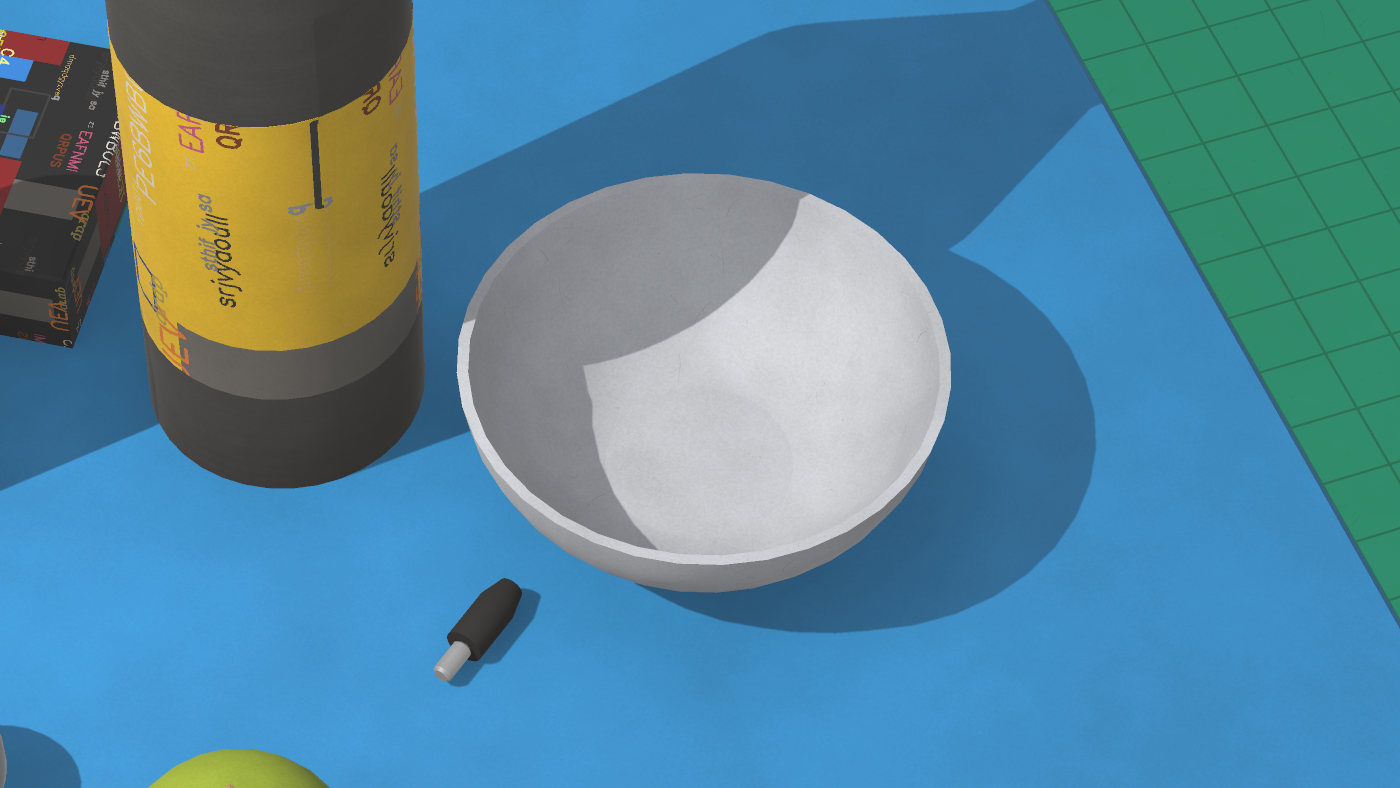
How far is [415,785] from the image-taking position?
1.152m

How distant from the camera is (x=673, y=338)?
123.2cm

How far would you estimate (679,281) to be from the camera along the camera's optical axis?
4.037 ft

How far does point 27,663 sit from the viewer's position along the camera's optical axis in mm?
1171

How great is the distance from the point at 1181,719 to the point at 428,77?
30.1cm

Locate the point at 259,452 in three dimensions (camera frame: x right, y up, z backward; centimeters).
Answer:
(-11.8, -1.6, -119.5)

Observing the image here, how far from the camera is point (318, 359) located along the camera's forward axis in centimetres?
116.6

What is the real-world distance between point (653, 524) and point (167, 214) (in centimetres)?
16.3

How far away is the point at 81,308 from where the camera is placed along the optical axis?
1235 millimetres

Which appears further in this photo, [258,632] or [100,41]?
[100,41]

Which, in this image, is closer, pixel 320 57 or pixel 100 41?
pixel 320 57

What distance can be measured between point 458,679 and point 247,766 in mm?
95

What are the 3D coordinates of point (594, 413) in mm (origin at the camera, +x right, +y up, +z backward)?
(-29, -5, -1220)

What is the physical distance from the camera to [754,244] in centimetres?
122.6

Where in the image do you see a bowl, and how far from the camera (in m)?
(703, 380), 1.229 m

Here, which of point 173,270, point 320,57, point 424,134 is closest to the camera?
point 320,57

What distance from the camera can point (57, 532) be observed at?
119.7 centimetres

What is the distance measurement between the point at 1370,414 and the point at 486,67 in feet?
3.667
